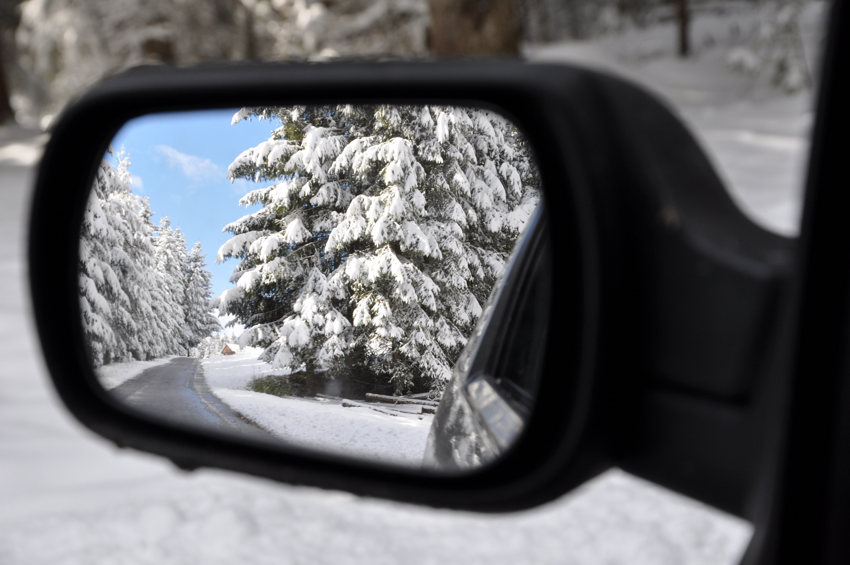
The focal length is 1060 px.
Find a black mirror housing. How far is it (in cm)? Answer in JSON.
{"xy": [595, 275], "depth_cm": 32.2}
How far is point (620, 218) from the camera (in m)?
0.323
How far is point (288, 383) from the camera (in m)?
0.430
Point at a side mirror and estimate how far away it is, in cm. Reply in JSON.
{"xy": [473, 332], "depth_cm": 43.3}
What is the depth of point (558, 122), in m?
0.332
